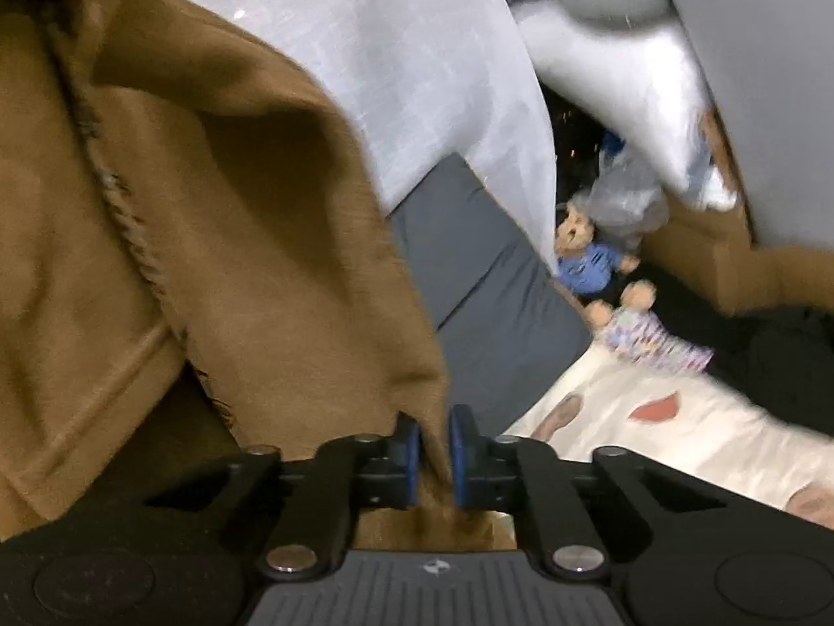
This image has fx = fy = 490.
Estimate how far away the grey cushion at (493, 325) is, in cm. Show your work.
Physical size ≈ 42.2 cm
Endpoints: (401, 203), (544, 392)
Size in pixels = √((544 - 401)² + (392 - 203)²) = 237 px
Distance from the camera = focal length · physical size / size in pixels = 490 · 42.2 / 237 = 87.2 cm
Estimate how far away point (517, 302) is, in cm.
83.3
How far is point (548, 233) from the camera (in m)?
0.919
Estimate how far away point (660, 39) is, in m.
0.669
